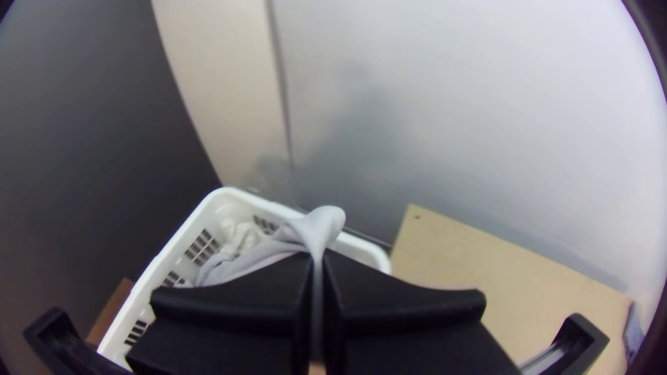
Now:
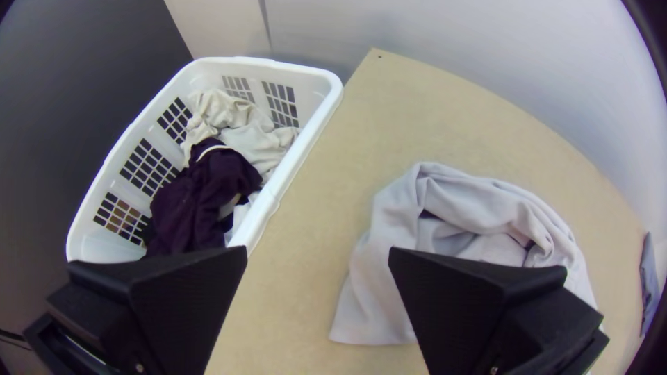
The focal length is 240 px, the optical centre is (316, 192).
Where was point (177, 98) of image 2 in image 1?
[204, 229]
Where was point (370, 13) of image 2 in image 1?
[404, 150]
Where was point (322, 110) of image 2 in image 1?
hidden
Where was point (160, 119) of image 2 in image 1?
[188, 250]
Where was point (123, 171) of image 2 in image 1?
[151, 300]
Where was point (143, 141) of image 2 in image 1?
[171, 273]
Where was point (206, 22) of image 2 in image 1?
[221, 115]
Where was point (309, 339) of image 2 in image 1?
out of view
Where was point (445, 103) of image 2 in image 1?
[470, 270]
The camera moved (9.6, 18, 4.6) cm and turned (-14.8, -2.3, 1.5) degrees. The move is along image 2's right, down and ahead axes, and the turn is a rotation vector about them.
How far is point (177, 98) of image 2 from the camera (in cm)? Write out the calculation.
In image 1: (204, 229)
Lens distortion: too large to triangulate
Depth ≈ 46.4 cm
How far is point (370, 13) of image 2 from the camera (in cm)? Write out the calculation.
In image 1: (404, 150)
Lens distortion: too large to triangulate
Depth ≈ 43.5 cm
